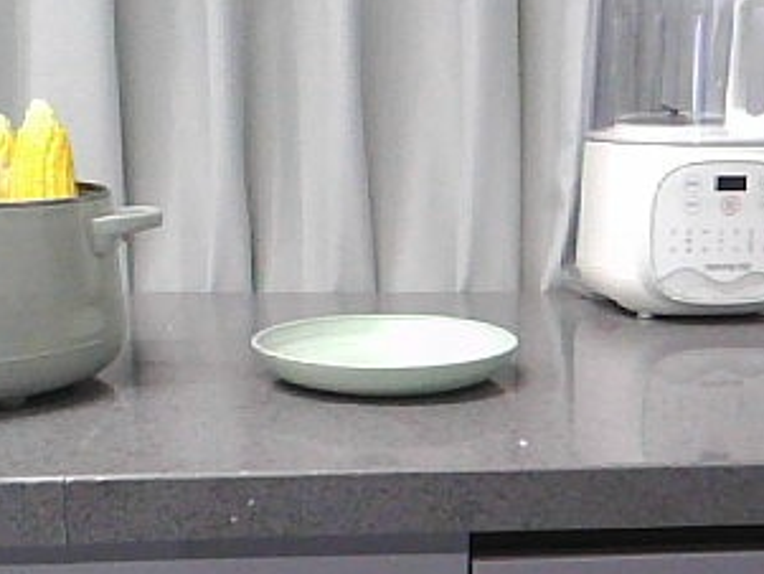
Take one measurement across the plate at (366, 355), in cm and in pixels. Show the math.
Real size ~ 18.0 cm
Edge pixels: (260, 355), (511, 355)
Apparent size = 511 - 260 = 251 px
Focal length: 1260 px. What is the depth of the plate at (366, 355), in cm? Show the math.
Depth = focal length * real size / apparent size = 1260 * 18.0 / 251 = 90.4 cm
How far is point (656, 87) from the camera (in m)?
1.291
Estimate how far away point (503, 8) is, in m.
1.292
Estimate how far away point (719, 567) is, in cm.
75.3
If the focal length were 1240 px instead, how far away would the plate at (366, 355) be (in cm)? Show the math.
Depth = focal length * real size / apparent size = 1240 * 18.0 / 251 = 88.9 cm
